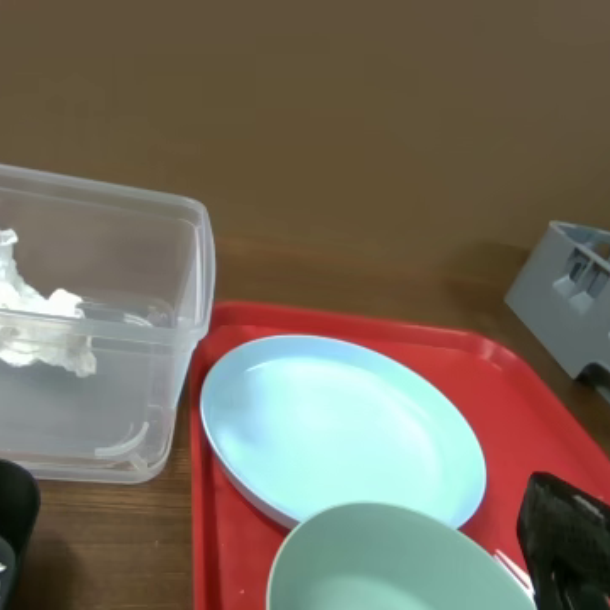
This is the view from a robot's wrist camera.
Input: I'd like the distance from the camera to the pale green bowl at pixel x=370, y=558. Tell me briefly.
Output: 10.5 inches, roughly.
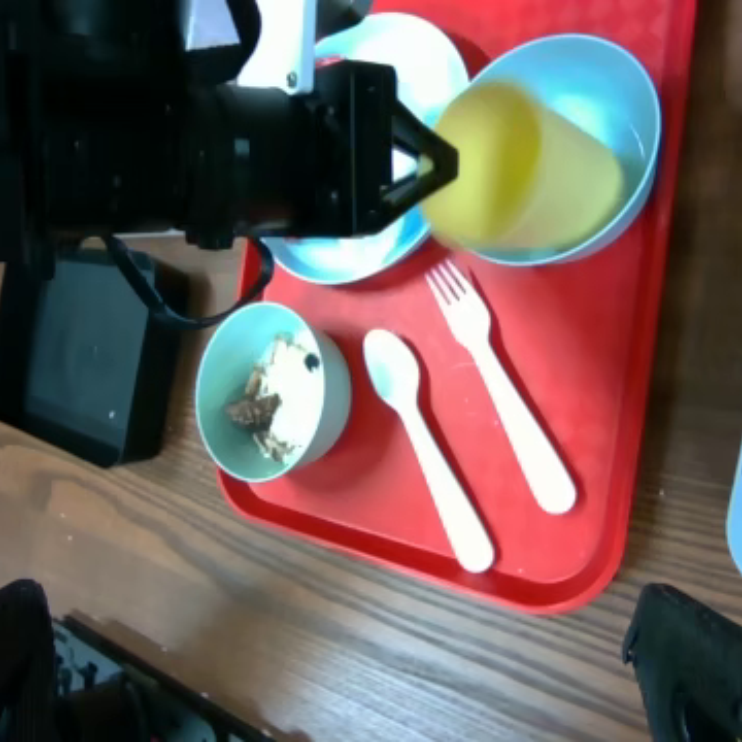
Input: I'd like the distance from the camera to the green bowl at pixel x=262, y=320. Tell me briefly.
Output: 18.7 inches, roughly.
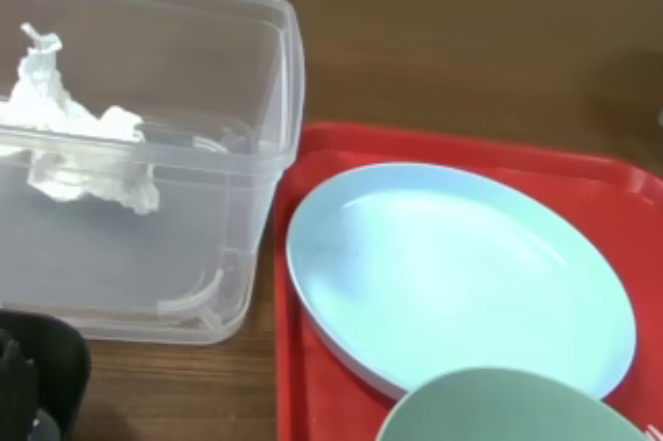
Input: I'd like the distance from the camera to the pale green bowl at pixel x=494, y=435. Tell me briefly.
Output: 10.5 inches, roughly.
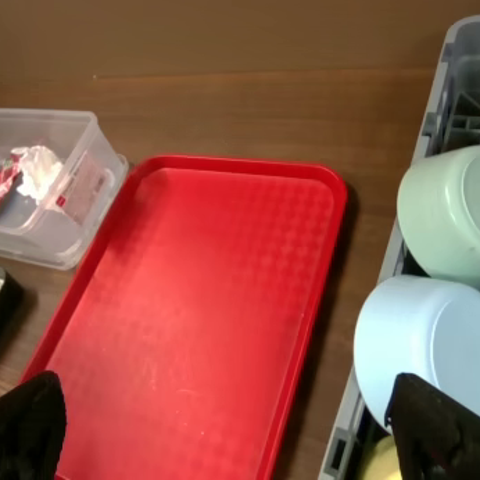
Input: I'd like the distance from the camera to the pale green bowl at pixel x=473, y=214. Tell me briefly.
Output: 12.4 inches, roughly.
